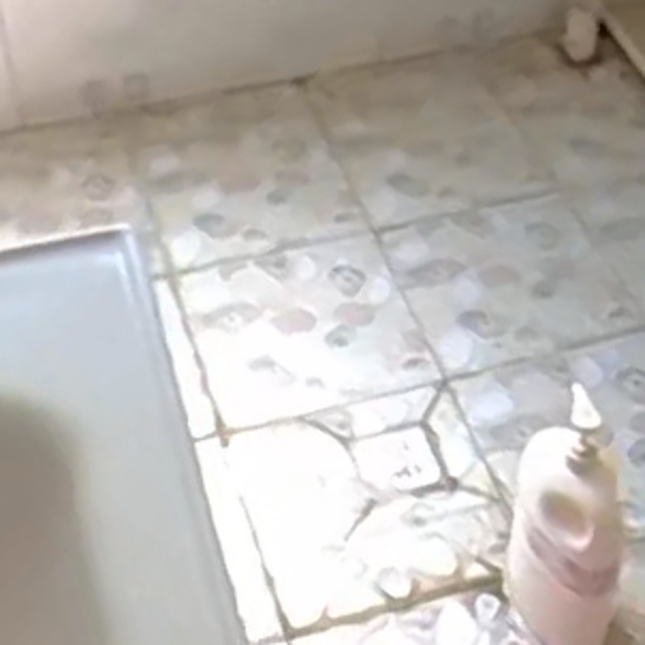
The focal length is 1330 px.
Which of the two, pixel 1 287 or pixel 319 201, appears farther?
pixel 319 201

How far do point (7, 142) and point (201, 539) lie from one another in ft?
4.574

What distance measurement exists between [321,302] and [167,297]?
0.208m

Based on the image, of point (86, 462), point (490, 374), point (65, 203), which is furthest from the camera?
point (65, 203)

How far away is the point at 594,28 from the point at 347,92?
42.4 centimetres

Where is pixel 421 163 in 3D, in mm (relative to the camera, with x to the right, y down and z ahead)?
(150, -240, 1995)

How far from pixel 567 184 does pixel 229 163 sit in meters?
0.512

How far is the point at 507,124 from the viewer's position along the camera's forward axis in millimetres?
1987

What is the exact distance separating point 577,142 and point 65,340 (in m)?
1.407

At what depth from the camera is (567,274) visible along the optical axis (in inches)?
71.58

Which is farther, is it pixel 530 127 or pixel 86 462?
pixel 530 127

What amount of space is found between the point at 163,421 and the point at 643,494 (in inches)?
40.96

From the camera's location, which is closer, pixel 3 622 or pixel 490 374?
pixel 3 622

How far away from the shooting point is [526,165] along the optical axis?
1.959m

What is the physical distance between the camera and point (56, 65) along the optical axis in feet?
6.367

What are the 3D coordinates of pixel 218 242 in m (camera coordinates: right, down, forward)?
(-0.146, -0.113, 1.871)

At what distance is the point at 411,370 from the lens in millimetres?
1729

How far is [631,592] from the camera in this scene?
4.882 ft

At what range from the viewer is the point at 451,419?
168.5 cm

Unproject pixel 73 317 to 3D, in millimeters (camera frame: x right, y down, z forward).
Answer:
(-133, -3, 714)

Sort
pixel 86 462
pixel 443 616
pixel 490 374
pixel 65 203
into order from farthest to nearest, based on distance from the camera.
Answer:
pixel 65 203 > pixel 490 374 > pixel 443 616 > pixel 86 462

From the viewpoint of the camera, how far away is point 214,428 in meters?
1.659

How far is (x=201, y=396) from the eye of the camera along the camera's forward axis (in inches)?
66.84
